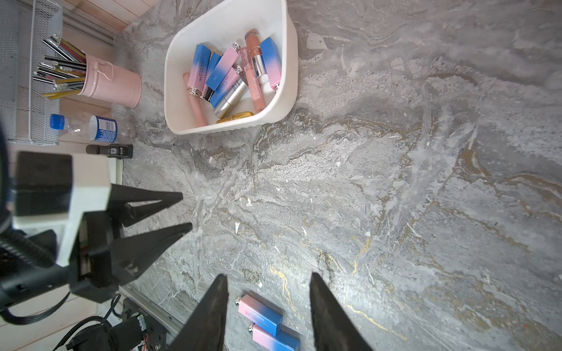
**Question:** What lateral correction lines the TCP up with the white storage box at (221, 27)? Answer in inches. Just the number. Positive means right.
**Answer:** -3.3

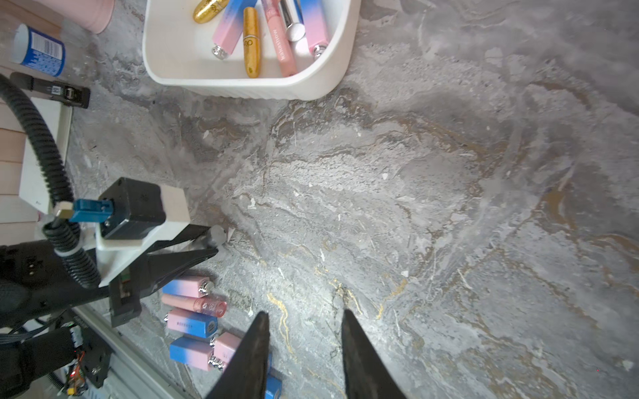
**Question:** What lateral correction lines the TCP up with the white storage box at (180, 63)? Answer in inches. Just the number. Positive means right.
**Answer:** -6.4

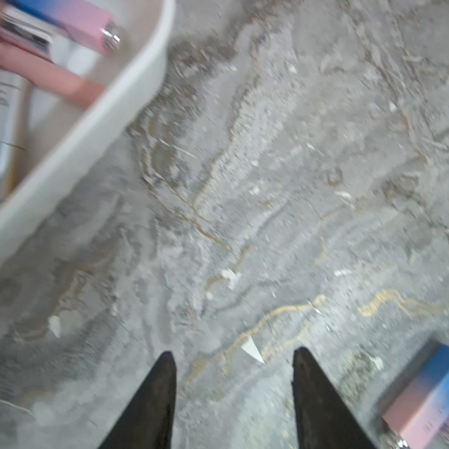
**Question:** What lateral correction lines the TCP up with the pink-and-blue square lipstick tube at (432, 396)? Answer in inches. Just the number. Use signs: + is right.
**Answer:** +5.2

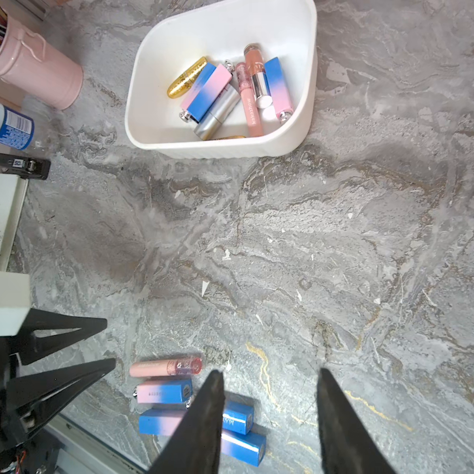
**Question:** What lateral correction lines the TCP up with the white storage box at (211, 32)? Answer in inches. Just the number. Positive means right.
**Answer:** -3.3

